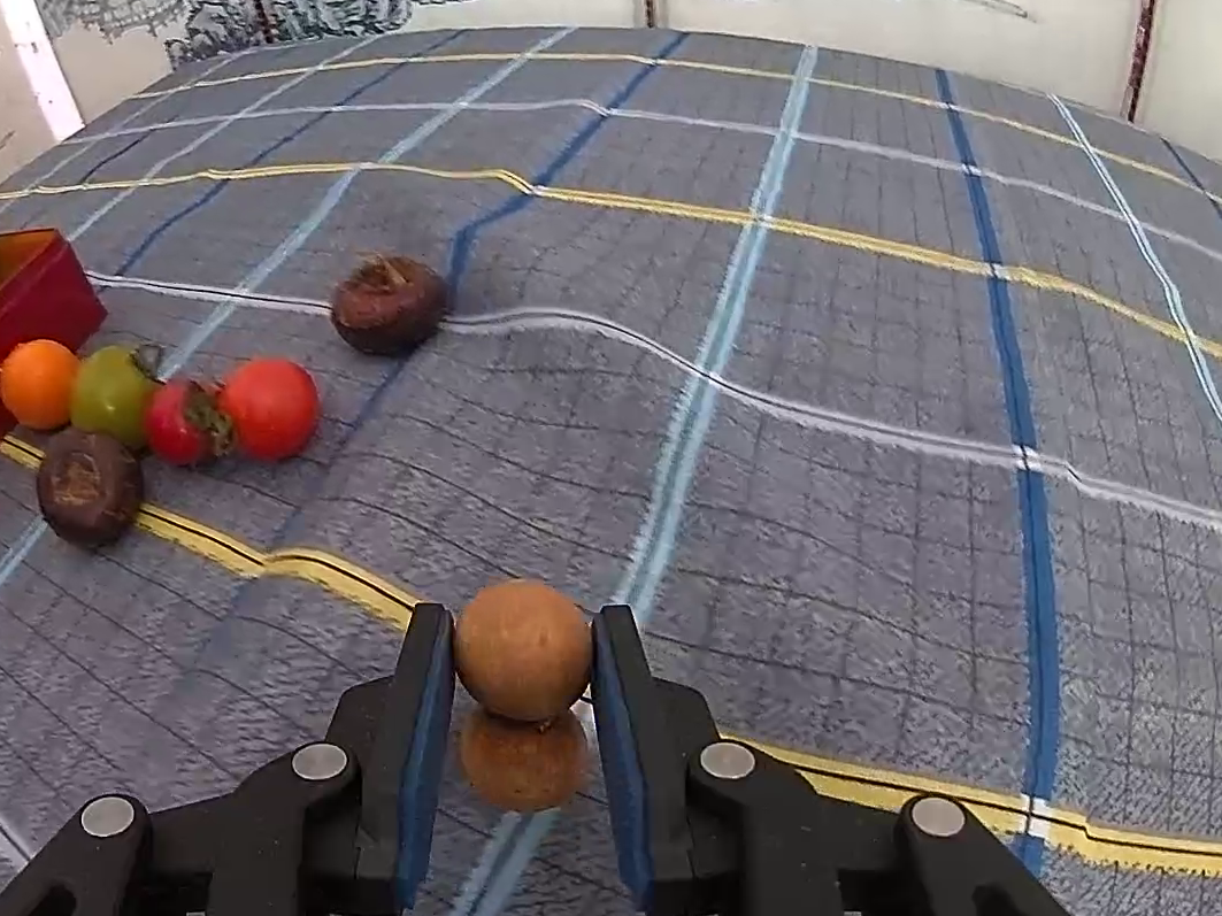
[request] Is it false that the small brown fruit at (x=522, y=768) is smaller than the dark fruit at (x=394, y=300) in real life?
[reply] No.
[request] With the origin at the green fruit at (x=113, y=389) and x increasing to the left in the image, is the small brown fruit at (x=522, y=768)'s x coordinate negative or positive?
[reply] Negative.
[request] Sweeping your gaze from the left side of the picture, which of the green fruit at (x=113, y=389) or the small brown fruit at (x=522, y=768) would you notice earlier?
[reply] The green fruit.
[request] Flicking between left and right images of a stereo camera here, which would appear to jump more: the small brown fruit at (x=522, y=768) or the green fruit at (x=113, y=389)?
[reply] The small brown fruit.
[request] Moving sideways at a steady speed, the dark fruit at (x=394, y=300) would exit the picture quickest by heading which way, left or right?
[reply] Left.
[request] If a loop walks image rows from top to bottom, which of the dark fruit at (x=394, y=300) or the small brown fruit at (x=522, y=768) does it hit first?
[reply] The dark fruit.
